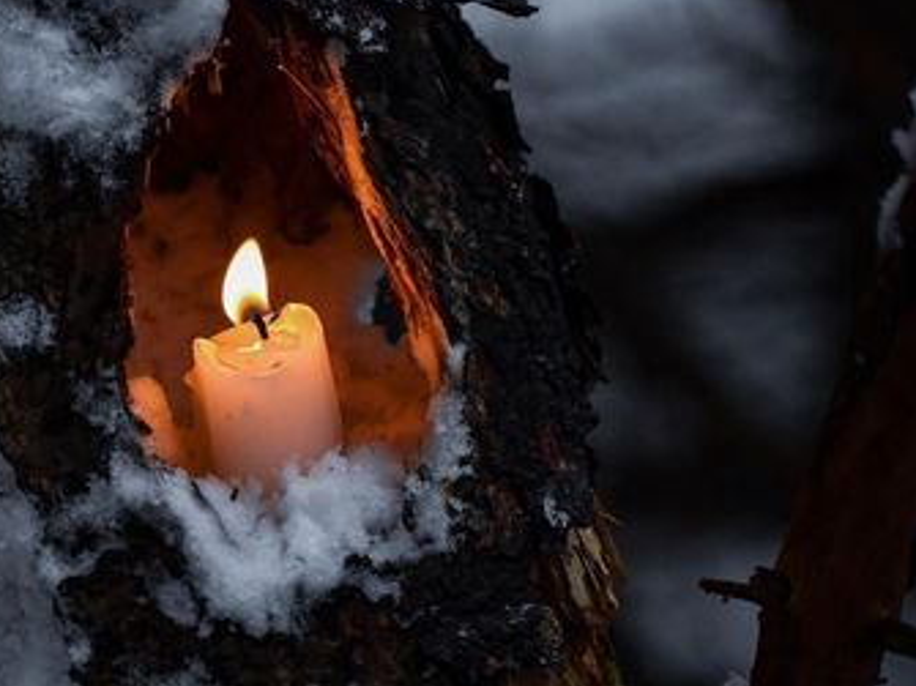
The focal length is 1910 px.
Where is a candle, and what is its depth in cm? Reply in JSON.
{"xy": [263, 381], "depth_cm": 61.7}
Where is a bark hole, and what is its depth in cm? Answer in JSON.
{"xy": [302, 225], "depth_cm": 71.7}
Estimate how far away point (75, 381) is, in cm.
57.1
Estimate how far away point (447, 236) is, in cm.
59.1
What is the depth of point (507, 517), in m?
0.584
